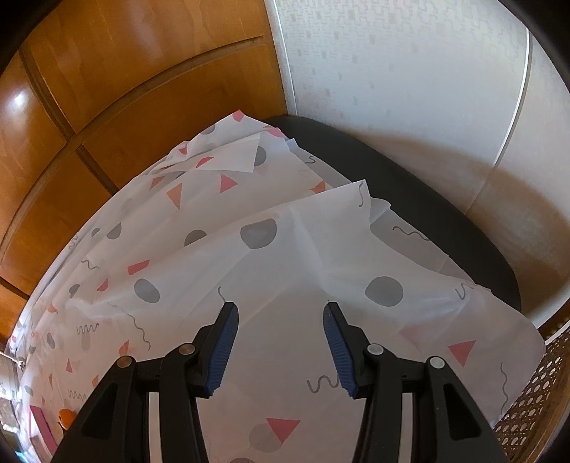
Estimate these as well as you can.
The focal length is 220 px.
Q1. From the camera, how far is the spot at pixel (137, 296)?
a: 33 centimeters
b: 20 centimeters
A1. b

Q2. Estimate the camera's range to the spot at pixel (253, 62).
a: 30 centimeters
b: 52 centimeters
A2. a

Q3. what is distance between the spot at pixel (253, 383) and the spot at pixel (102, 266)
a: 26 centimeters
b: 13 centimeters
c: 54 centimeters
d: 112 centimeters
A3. a

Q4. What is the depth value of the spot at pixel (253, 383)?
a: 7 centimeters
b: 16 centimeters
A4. b

